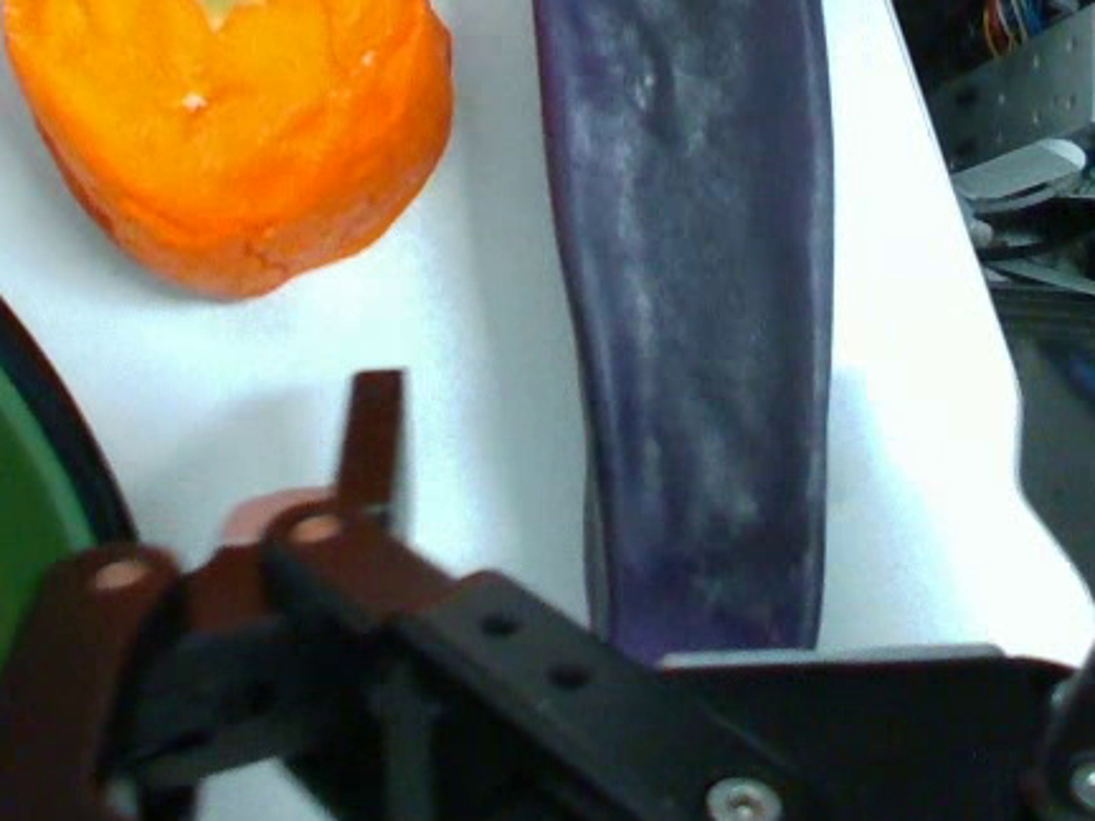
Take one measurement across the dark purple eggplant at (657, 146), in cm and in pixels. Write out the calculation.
Real size ≈ 3.9 cm
Edges: (550, 156), (830, 131)
Apparent size = √((830 − 550)² + (156 − 131)²) = 281 px
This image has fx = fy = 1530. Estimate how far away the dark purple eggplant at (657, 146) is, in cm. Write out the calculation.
Distance from the camera = focal length × real size ÷ apparent size = 1530 × 3.9 ÷ 281 = 21.2 cm
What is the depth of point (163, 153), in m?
0.184
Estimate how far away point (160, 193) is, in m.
0.185
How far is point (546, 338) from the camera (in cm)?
23.4
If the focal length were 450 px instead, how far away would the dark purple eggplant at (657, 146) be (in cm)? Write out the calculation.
Distance from the camera = focal length × real size ÷ apparent size = 450 × 3.9 ÷ 281 = 6.2 cm
